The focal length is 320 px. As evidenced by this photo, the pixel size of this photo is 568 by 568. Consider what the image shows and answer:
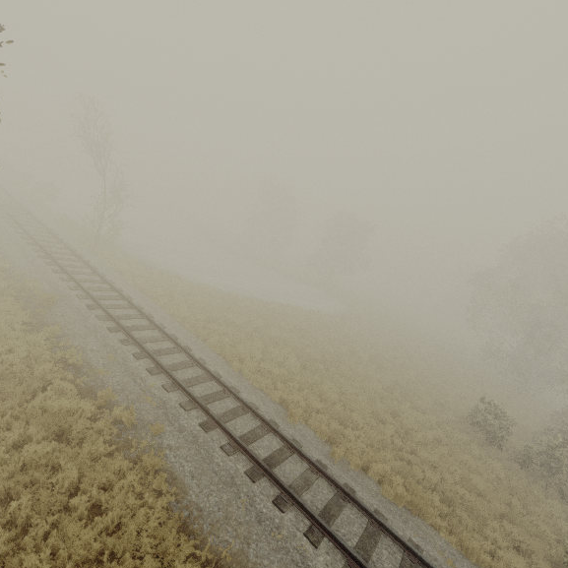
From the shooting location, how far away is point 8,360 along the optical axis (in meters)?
9.30

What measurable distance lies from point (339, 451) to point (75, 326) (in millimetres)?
10711

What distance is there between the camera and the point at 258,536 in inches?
277

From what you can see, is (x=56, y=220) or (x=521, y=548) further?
(x=56, y=220)

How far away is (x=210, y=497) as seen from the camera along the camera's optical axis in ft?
24.6

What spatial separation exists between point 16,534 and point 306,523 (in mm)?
5962

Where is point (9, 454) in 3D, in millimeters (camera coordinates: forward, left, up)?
(6987, 6157, -3819)

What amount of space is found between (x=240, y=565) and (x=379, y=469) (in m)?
6.26

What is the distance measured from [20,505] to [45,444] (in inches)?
56.1

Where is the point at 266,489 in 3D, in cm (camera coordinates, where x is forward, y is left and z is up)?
(813, 46, -530)

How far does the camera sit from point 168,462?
8.05m

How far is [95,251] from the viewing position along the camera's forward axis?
21.4 meters

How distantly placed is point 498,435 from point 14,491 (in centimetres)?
1954

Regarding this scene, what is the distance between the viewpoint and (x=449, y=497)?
37.8ft

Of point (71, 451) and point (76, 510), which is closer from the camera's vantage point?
point (76, 510)

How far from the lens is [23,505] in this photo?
19.5 ft

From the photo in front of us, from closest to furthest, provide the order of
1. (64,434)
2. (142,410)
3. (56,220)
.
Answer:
(64,434), (142,410), (56,220)

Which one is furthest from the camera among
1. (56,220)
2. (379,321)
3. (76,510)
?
(379,321)

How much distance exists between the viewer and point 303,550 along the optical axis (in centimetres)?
702

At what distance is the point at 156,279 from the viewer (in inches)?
845

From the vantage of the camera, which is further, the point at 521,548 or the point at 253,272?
the point at 253,272

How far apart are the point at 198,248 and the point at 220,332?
24.8 m
